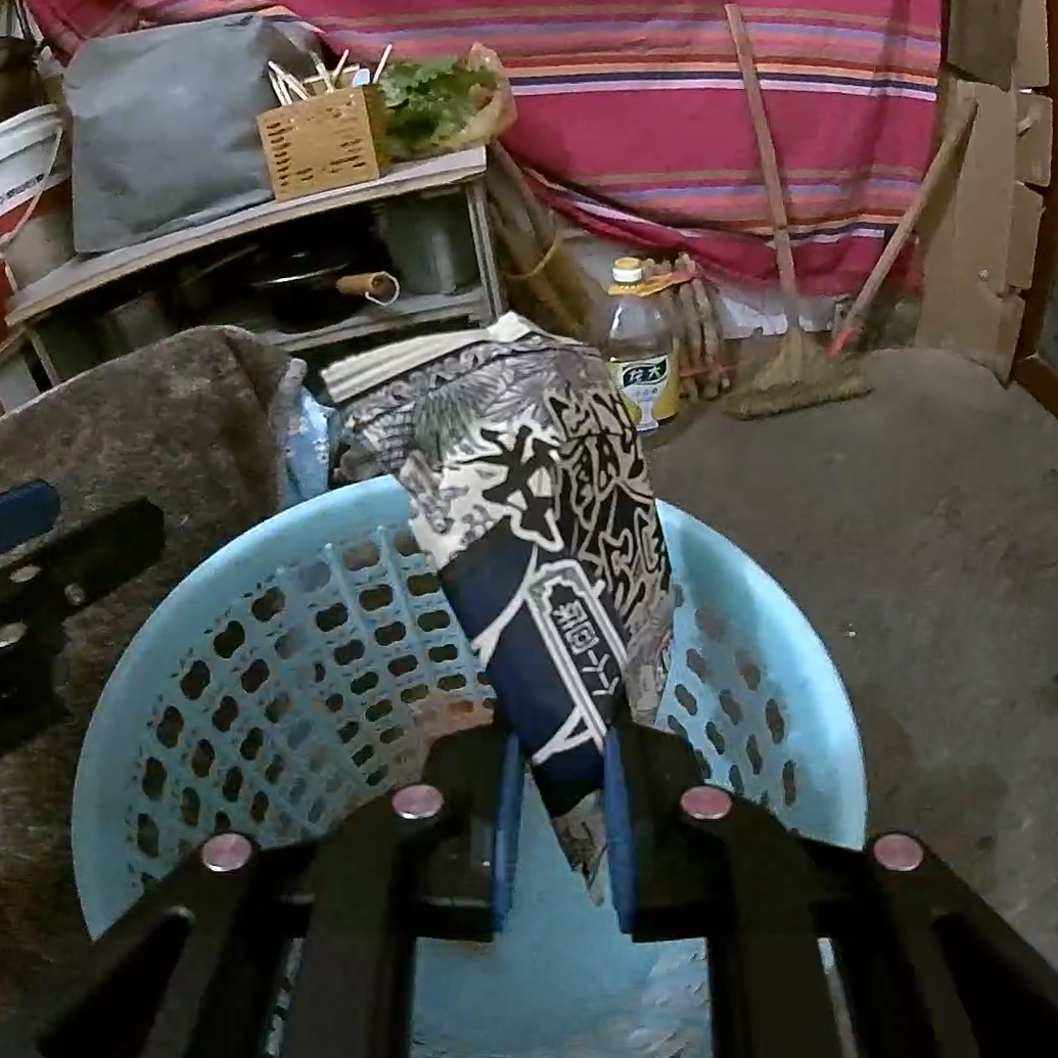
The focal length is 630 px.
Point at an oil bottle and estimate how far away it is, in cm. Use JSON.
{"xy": [637, 347], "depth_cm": 103.9}
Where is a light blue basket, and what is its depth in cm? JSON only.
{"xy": [285, 688], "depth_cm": 26.0}
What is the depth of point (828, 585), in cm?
85.0
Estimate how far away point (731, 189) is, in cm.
108.4
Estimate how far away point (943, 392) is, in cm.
119.0
